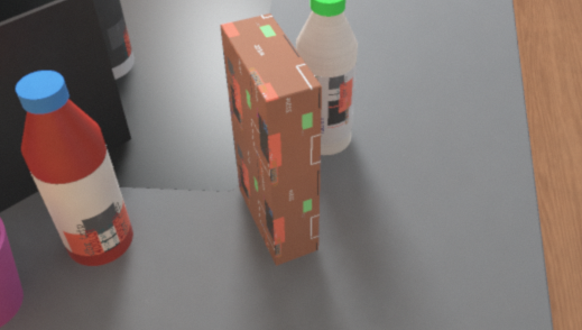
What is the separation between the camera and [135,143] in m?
0.64

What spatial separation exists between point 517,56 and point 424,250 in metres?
0.32

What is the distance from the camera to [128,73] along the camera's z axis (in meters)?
0.71

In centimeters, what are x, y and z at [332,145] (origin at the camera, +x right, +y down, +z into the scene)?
(4.1, -1.9, 61.2)

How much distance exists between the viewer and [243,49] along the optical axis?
43.6 cm

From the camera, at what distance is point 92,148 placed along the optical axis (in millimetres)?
461

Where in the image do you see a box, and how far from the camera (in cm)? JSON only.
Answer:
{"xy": [275, 134], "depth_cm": 42.2}

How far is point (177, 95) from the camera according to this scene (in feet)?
2.25

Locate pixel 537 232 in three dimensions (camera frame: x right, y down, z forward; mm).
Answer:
(222, 61, 549)

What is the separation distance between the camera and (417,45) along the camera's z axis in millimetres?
744

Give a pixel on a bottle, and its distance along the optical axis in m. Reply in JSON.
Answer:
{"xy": [331, 63], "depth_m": 0.537}

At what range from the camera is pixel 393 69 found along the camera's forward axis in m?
0.71

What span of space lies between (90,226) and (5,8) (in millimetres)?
357

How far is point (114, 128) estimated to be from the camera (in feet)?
2.03
